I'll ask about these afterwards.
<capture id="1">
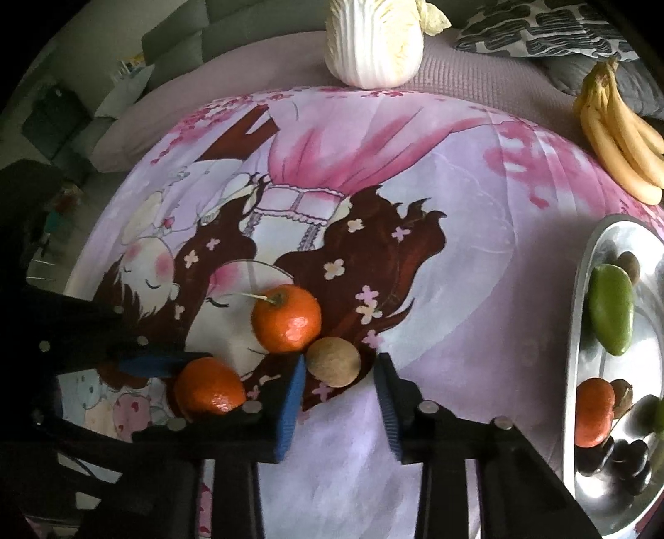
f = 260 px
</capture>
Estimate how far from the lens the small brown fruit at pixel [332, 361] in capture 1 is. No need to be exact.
12 cm
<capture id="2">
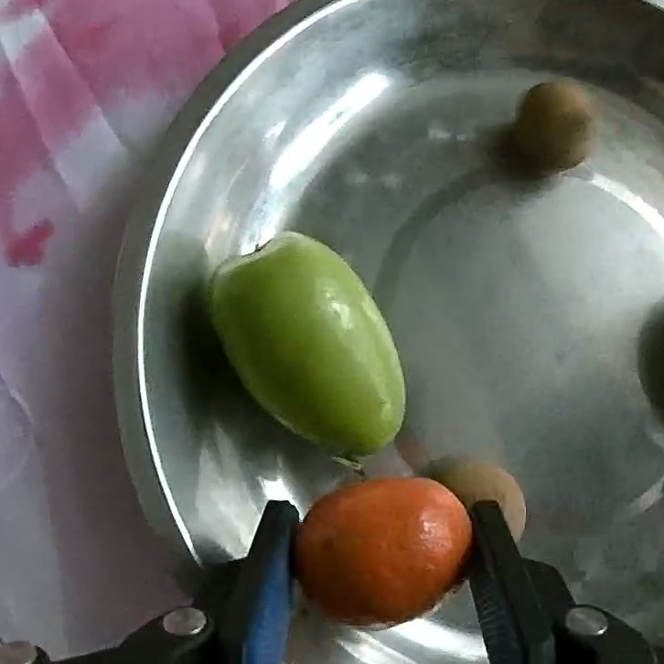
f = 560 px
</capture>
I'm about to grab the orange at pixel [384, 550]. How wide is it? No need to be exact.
3 cm
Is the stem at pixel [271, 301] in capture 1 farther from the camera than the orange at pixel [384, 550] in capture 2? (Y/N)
Y
